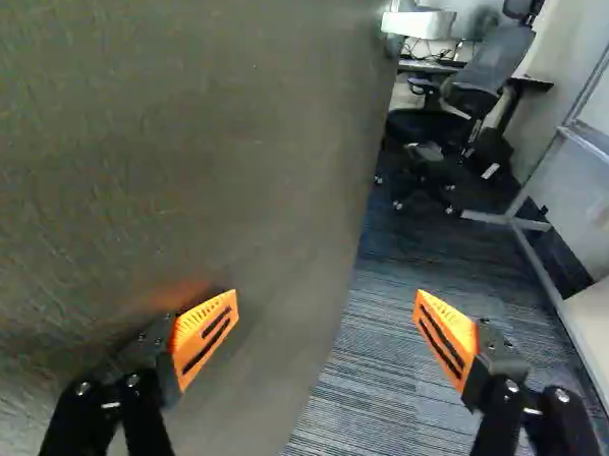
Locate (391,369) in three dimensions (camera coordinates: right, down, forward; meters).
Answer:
(0.335, 0.549, 0.887)

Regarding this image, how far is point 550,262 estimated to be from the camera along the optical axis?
1.317m

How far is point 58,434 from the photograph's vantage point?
83mm

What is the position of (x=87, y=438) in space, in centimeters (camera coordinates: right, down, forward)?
(-8.2, 7.9, 8.8)

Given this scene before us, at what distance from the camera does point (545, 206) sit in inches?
60.72

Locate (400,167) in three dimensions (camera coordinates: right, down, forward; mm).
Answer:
(893, -561, 2241)

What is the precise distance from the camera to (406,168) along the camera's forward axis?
221.5 centimetres

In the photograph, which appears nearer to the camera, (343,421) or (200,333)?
(200,333)

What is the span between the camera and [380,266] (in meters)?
1.296

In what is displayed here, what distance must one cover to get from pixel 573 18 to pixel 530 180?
137.2 centimetres

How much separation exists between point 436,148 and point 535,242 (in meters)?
0.871

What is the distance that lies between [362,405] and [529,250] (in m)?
1.243

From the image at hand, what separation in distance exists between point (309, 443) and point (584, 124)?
1742 mm

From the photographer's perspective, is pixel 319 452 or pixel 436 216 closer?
pixel 319 452

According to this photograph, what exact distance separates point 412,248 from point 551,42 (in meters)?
2.079

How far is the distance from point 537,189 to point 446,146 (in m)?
0.851

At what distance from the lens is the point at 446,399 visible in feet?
2.637

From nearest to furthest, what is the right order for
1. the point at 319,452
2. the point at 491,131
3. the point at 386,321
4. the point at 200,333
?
1. the point at 200,333
2. the point at 319,452
3. the point at 386,321
4. the point at 491,131

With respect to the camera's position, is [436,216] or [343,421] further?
[436,216]

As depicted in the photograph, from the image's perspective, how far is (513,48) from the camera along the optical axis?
4.057 ft

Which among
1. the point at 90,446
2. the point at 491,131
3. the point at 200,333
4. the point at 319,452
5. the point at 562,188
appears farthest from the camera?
the point at 491,131

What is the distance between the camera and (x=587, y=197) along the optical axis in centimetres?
123.2

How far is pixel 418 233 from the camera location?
1511mm
